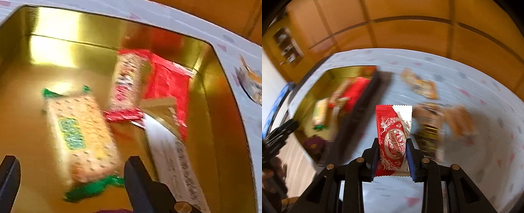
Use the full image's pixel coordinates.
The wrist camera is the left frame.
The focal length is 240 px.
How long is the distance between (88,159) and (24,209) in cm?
6.8

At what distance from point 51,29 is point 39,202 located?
0.775 ft

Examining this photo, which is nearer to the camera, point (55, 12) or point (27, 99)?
point (27, 99)

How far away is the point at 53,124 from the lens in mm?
205

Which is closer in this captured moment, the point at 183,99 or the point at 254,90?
the point at 183,99

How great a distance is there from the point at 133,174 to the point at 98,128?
4.44 inches

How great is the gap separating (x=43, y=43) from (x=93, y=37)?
7.1 centimetres

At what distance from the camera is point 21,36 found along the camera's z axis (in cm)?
30.4

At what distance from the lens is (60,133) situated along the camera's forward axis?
0.648 ft

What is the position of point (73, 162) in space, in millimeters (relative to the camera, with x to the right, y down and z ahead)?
(-45, 46, 186)

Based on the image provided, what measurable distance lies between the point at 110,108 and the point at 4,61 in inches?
6.01

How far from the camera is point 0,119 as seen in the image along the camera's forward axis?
0.214 m

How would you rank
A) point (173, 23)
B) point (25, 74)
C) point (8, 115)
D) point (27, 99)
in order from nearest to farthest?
point (8, 115) < point (27, 99) < point (25, 74) < point (173, 23)

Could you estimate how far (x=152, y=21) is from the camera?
42.1 cm

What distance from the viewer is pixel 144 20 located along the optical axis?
16.53 inches

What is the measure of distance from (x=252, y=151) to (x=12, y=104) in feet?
0.971

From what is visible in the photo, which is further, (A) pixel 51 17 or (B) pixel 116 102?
(A) pixel 51 17

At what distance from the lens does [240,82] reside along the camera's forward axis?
0.366 m

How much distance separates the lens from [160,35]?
1.040ft

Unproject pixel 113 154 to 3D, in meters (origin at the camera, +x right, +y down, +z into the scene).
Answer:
(-0.014, 0.041, 0.204)

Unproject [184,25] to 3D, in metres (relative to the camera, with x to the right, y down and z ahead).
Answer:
(0.114, -0.157, 0.453)

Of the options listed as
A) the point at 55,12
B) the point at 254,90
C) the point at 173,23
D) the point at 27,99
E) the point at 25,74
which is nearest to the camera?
the point at 27,99

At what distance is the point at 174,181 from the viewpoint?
0.206 meters
